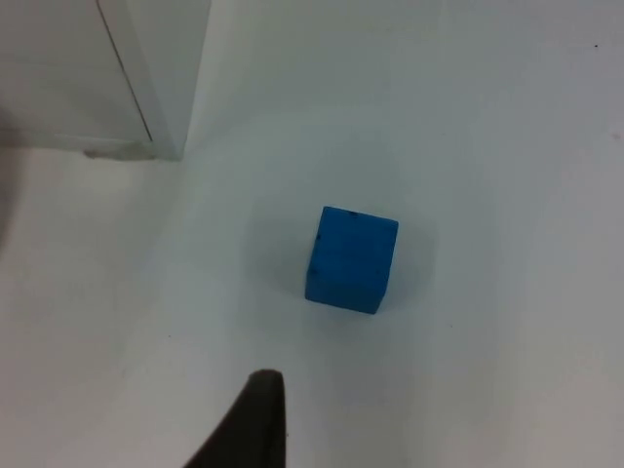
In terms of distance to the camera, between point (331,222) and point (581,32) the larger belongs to point (581,32).
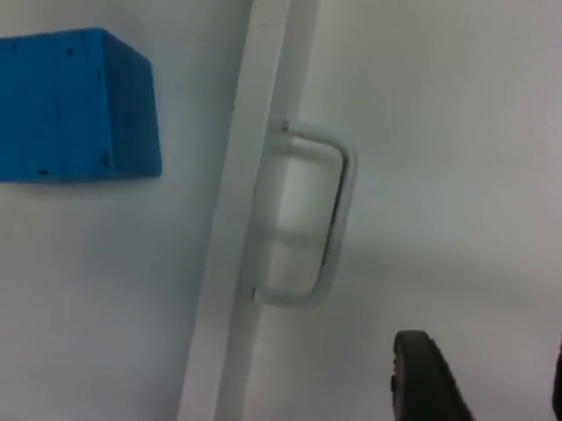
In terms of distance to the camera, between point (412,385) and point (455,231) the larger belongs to point (455,231).
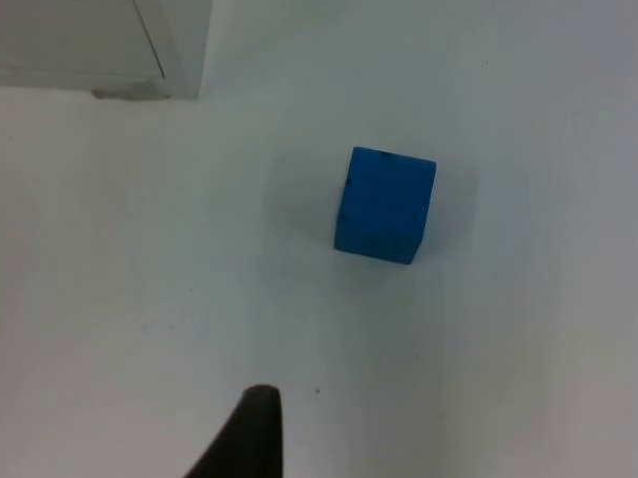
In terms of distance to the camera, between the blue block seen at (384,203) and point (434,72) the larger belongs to point (434,72).
